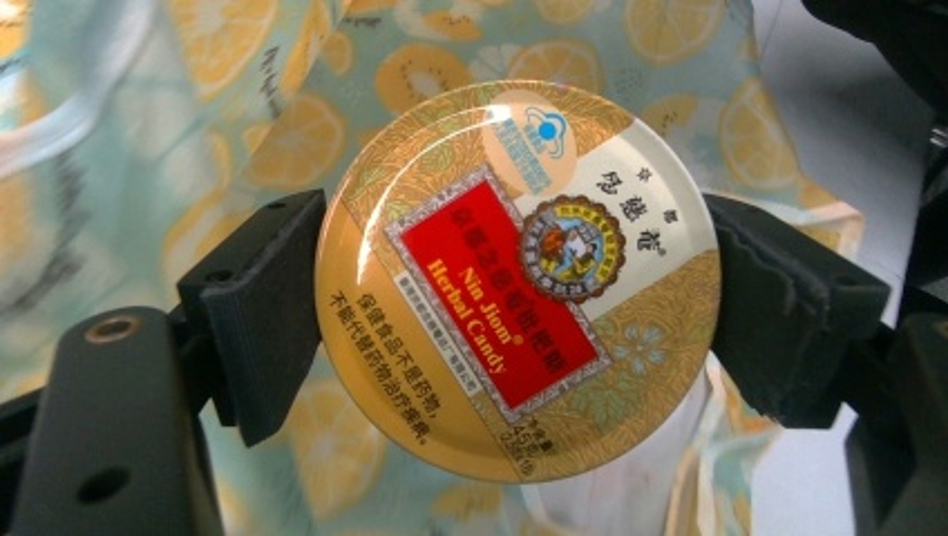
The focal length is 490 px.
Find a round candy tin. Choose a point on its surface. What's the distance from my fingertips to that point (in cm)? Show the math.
Where the fingertips would meet: pixel (495, 246), depth ≈ 10.8 cm
Round candy tin: pixel (517, 271), depth ≈ 7.6 cm
Forward = object depth − fingertip depth = 7.6 − 10.8 = -3.2 cm
Right of the fingertips ≈ 0.2 cm
Down from the fingertips ≈ 0.5 cm
Straight-line distance = √(forward² + right² + down²) = √((-3.2)² + 0.2² + 0.5²) = 3.2 cm
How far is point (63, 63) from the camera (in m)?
0.213
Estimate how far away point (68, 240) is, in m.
0.192
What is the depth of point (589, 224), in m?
0.076
